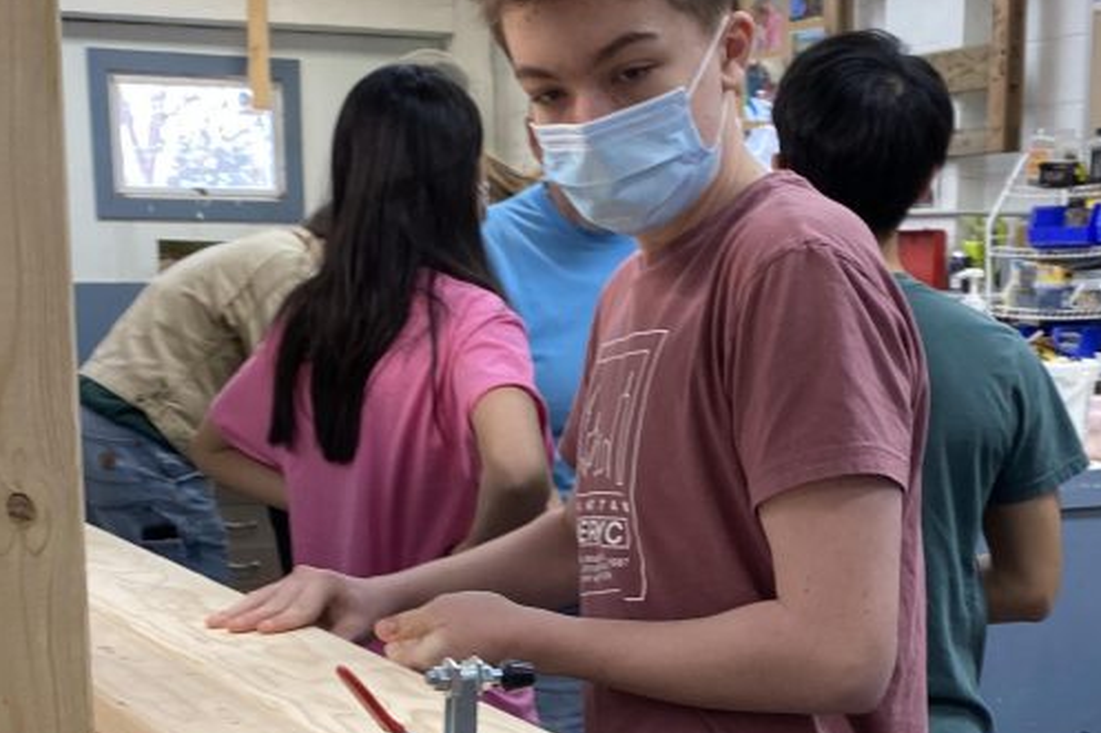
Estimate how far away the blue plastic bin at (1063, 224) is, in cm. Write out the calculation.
Edges: (1026, 228), (1091, 228)
True span ≈ 18.5 cm
Apparent span = 1091 - 1026 = 65 px
Focal length ≈ 1460 px
Distance from the camera = focal length × true span / apparent span = 1460 × 18.5 / 65 = 415.5 cm
